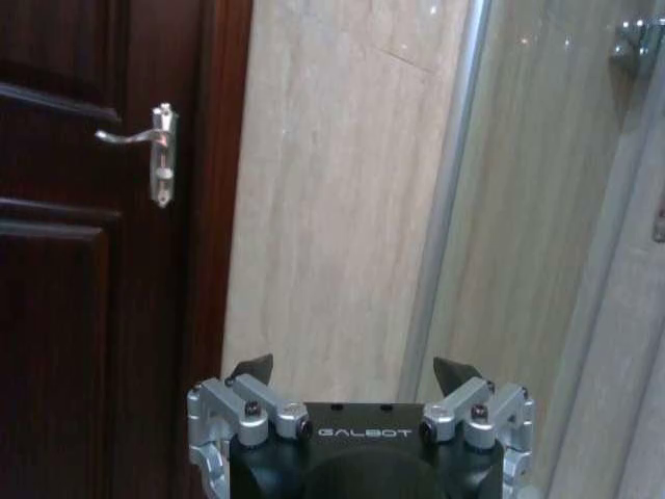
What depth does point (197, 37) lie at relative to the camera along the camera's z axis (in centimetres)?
64.9

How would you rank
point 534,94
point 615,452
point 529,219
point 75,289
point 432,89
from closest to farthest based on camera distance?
point 75,289 < point 432,89 < point 534,94 < point 529,219 < point 615,452

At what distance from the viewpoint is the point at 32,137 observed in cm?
57.7

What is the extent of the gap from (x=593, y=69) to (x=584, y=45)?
0.268 ft

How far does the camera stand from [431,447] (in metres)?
0.126

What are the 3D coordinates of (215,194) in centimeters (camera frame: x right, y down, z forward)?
(-22.3, -8.0, 61.3)

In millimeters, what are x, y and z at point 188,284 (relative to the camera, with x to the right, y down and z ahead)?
(-294, 45, 661)

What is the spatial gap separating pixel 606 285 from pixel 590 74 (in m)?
0.563

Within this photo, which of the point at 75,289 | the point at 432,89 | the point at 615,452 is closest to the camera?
the point at 75,289

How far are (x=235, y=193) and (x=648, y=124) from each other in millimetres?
1394

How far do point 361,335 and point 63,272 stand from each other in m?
0.624

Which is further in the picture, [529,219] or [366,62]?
[529,219]

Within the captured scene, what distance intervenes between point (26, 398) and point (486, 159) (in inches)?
44.11

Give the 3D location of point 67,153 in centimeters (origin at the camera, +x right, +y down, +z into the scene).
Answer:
(-48.7, -13.5, 60.0)

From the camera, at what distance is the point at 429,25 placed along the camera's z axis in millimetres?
770

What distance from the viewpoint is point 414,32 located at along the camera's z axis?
2.478ft

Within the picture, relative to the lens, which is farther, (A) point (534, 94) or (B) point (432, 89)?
(A) point (534, 94)

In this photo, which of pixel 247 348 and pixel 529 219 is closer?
pixel 247 348

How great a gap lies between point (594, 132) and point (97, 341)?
4.867 feet

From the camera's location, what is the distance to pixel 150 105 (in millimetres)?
642

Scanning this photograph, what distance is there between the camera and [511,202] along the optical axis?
1005 millimetres

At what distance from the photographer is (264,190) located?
0.667 meters

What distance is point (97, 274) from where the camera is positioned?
25.87 inches
